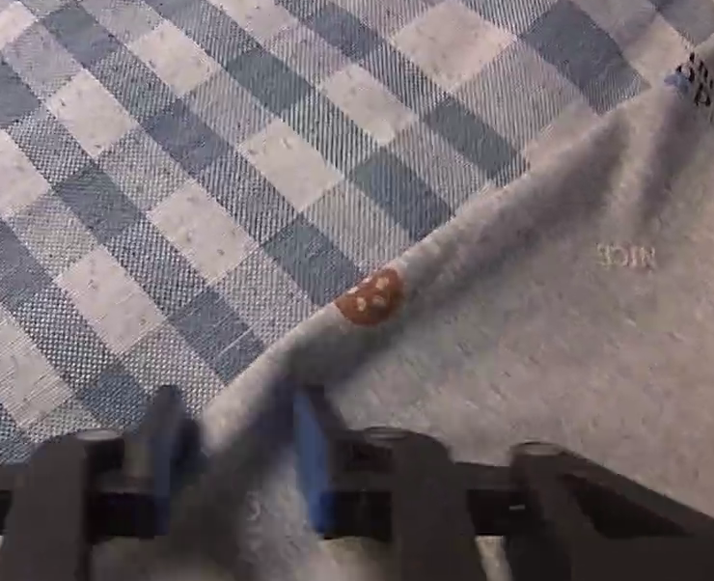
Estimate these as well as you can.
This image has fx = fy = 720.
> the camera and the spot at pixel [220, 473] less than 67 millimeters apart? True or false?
false
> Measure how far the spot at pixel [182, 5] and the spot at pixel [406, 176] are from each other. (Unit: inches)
approximately 3 inches
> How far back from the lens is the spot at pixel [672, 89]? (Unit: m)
approximately 0.22 meters
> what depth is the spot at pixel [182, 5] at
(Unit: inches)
approximately 8 inches
